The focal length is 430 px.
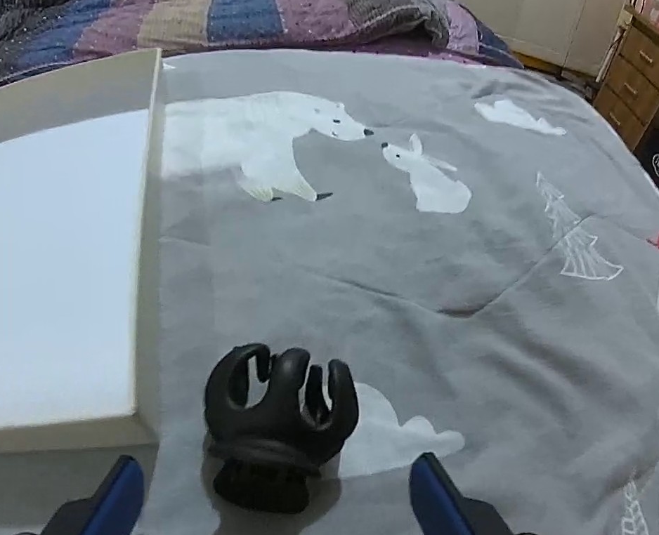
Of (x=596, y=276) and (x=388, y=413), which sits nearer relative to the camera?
(x=388, y=413)

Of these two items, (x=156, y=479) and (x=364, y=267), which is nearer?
(x=156, y=479)

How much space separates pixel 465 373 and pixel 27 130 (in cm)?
29.8

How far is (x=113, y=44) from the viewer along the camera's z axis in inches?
31.69

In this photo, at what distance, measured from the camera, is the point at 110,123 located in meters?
0.239

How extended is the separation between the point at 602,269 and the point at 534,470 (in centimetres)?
12.7

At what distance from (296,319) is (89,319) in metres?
0.086

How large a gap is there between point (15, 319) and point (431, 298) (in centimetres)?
18.3

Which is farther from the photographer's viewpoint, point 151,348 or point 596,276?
point 596,276

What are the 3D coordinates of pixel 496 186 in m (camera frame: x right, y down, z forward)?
(0.095, -0.049, 0.233)

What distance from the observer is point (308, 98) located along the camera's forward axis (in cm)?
26.5

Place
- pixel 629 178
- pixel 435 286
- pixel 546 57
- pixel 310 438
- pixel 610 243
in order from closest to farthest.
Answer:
pixel 310 438
pixel 435 286
pixel 610 243
pixel 629 178
pixel 546 57

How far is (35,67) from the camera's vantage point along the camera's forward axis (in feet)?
2.531

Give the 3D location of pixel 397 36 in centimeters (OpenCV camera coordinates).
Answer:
(17.0, -54.3, 89.9)

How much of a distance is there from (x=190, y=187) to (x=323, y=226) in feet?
0.230

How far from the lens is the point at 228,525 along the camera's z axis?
11.9 centimetres

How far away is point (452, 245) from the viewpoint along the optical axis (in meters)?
0.200

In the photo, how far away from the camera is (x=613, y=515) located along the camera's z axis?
0.132 meters

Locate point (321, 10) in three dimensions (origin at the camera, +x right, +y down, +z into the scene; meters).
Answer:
(0.001, -0.615, 0.897)

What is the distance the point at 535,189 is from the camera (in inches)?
9.39

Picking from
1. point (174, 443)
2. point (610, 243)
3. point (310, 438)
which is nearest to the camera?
point (310, 438)

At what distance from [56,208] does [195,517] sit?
170 mm

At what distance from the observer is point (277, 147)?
229 mm
